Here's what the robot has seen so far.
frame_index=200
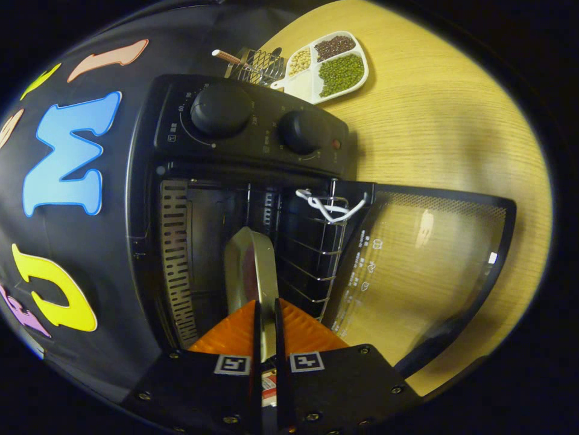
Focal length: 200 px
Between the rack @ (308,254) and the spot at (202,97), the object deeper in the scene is the rack @ (308,254).
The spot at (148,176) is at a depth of 8.7 centimetres.
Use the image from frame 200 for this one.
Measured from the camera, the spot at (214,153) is 10.3 centimetres away.
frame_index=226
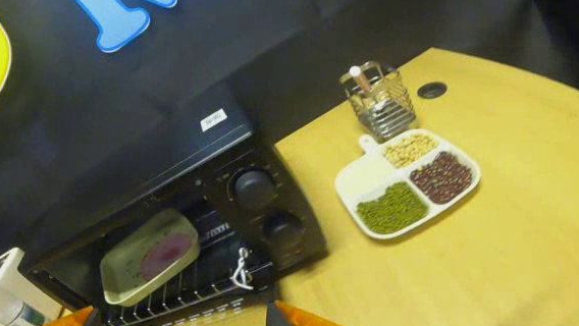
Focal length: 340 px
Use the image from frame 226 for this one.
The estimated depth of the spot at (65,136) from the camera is 50.6 centimetres.
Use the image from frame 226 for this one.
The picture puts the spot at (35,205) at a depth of 54.5 centimetres.
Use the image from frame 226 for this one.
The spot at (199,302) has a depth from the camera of 32.2 centimetres.
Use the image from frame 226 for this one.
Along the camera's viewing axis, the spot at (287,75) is 56.8 centimetres out.
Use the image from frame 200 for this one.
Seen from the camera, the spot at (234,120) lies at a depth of 9.8 centimetres.
